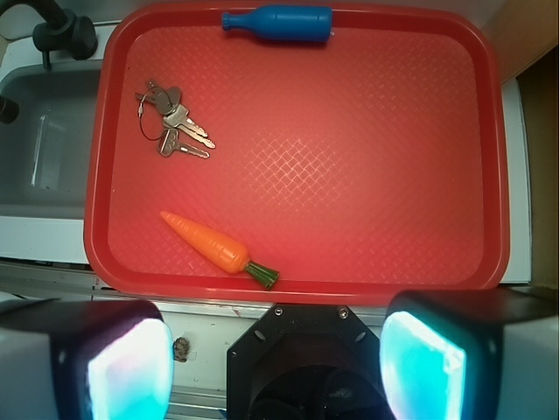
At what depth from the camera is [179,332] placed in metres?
0.279

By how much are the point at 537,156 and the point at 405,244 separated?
17.2 cm

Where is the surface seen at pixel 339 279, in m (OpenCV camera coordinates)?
(0.070, 0.063, 0.277)

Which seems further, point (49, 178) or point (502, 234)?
point (49, 178)

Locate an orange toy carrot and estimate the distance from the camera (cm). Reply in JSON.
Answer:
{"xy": [210, 245], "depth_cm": 27.2}

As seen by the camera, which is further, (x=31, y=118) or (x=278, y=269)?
(x=31, y=118)

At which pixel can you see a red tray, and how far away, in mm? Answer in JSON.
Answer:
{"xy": [367, 157], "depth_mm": 288}

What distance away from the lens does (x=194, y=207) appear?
0.954ft

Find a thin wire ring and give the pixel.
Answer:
(150, 122)

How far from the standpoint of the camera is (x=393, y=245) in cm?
27.8

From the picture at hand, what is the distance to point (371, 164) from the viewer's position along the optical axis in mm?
287

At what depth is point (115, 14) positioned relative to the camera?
327mm

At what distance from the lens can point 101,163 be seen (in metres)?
0.288

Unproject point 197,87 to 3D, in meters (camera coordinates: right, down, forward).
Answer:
(-0.073, -0.136, 0.304)

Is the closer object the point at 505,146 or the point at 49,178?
the point at 505,146

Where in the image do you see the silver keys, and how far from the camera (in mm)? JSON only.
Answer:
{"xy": [171, 122], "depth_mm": 298}

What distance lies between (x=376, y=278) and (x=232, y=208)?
0.512 ft

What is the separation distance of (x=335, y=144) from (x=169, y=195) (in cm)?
17.7

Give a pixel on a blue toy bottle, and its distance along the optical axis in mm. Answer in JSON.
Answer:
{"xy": [278, 23], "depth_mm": 285}

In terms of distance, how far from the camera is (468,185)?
0.281m

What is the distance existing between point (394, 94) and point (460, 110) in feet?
0.238

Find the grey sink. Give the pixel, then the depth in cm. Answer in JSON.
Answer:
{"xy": [44, 149], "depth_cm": 32.0}

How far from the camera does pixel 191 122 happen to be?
0.978 ft
